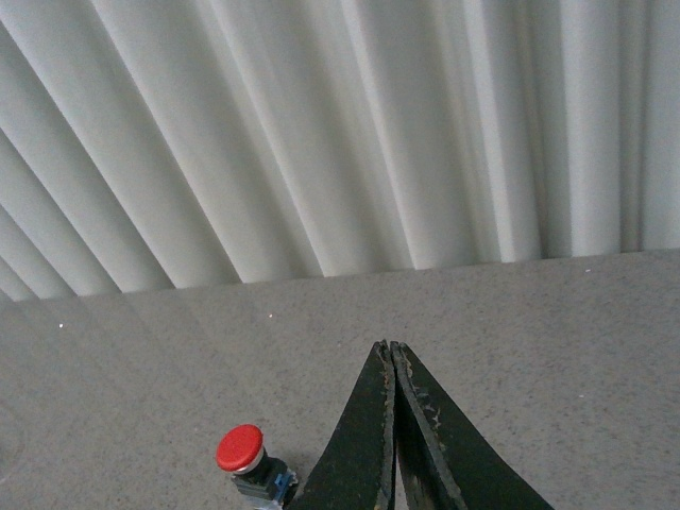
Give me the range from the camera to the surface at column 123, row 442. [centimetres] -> Looks like 47.9 cm.
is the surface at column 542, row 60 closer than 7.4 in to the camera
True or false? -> false
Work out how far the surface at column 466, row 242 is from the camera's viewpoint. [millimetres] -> I'd estimate 577 mm.
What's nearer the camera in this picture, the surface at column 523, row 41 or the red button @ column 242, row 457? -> Going with the red button @ column 242, row 457.
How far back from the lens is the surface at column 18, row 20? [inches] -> Close to 19.4 in.
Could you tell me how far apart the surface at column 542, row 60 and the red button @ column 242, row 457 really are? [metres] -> Roughly 0.455 m in a straight line.
